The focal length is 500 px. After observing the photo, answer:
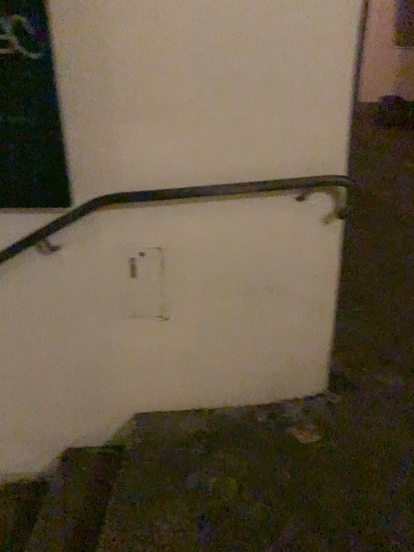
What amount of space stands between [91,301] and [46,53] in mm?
802

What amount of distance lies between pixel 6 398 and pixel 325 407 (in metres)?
1.22

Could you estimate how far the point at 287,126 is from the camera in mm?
1531

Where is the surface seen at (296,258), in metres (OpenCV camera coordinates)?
(0.31, -0.06, 1.73)

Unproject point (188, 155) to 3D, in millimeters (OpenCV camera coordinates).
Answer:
(-58, -377, 1556)

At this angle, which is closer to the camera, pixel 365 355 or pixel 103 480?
pixel 103 480

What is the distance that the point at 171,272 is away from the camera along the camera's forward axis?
1.72 m

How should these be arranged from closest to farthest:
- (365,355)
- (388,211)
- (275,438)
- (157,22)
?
(157,22), (275,438), (365,355), (388,211)

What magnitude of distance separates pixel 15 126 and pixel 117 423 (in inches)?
45.9

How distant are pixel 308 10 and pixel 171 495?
150 cm

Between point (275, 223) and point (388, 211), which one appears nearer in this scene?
point (275, 223)

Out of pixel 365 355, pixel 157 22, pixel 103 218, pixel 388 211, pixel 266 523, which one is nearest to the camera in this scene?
pixel 157 22

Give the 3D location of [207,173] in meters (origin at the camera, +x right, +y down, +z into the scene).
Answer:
(0.00, -0.32, 1.59)

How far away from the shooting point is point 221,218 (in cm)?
165

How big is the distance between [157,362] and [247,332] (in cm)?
35

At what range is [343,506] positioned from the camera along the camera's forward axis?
59.4 inches

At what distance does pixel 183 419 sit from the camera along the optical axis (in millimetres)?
1903

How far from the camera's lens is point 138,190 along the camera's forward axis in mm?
1597

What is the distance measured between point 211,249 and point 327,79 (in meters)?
0.64

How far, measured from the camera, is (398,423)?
5.84 ft

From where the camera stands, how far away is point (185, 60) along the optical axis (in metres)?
1.43

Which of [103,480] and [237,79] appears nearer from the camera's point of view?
[237,79]

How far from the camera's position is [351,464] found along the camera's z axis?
165 cm
